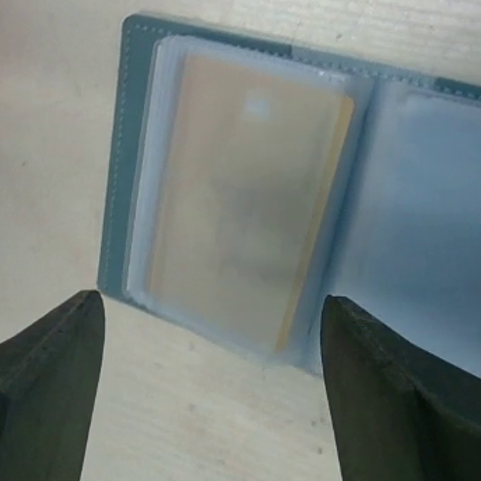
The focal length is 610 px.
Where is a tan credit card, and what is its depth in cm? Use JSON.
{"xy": [262, 125], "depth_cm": 18.3}
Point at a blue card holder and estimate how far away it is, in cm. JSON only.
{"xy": [323, 174], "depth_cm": 18.1}
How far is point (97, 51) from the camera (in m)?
0.212
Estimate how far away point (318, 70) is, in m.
0.178
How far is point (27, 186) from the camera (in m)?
0.242
